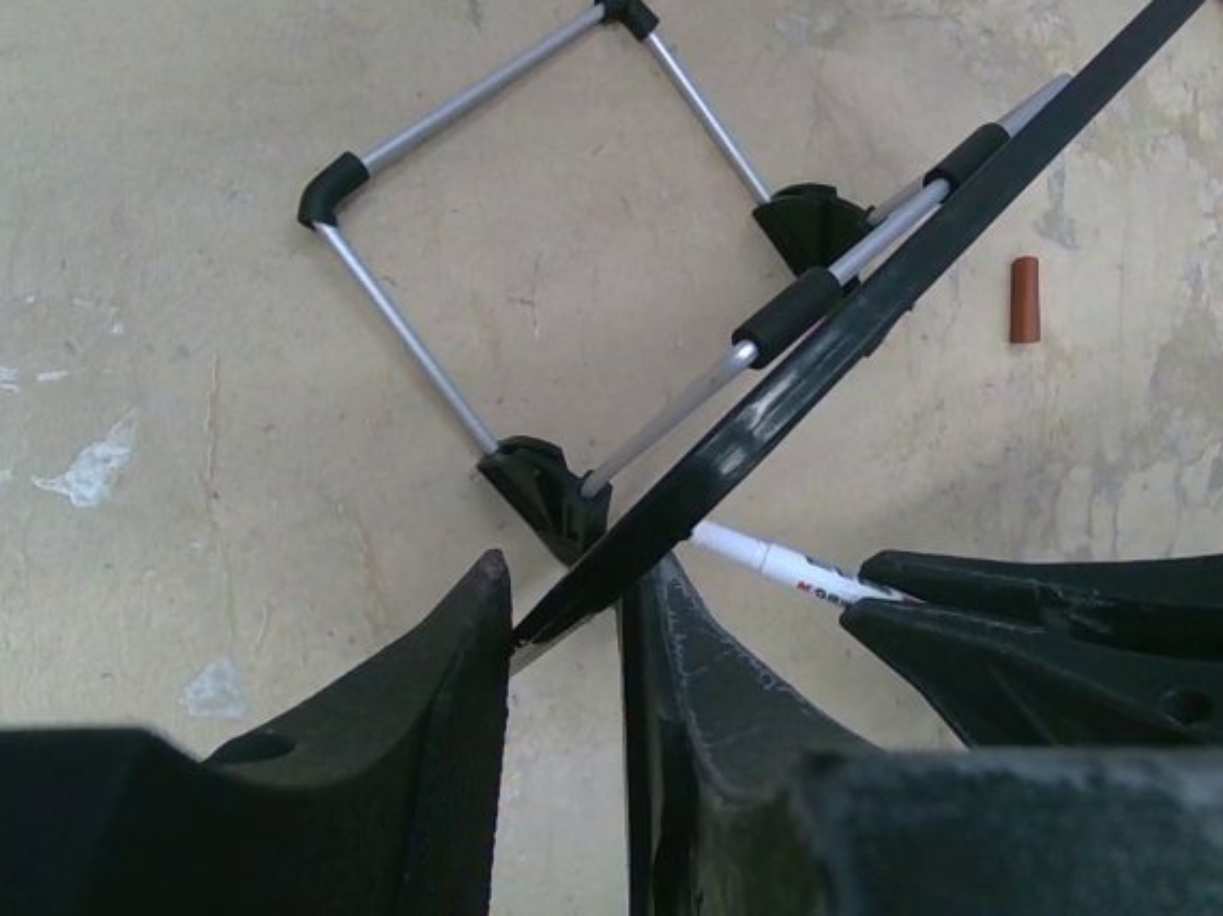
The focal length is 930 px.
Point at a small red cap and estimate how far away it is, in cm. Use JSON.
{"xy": [1024, 299], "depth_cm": 42.7}
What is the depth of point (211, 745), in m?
0.254
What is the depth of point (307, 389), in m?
0.277
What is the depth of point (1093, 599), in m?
0.222
